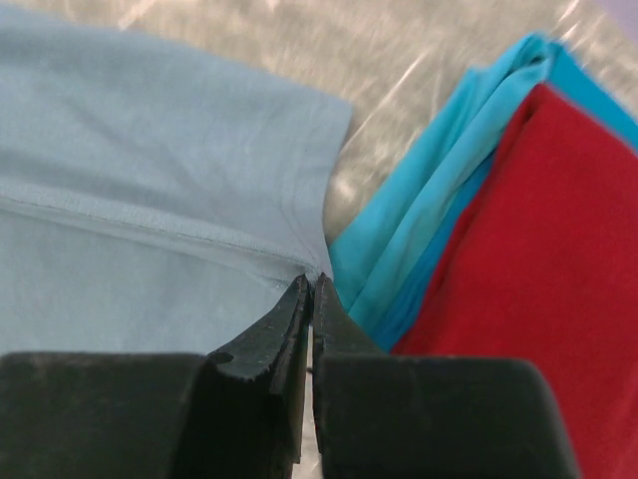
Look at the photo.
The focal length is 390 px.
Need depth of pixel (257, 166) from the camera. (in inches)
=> 8.0in
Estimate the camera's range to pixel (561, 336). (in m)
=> 0.189m
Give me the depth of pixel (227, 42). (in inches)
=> 7.7in
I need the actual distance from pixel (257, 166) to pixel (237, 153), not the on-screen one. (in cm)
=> 1.2cm
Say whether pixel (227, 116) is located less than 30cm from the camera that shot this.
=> Yes
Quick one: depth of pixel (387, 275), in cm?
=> 21.2cm
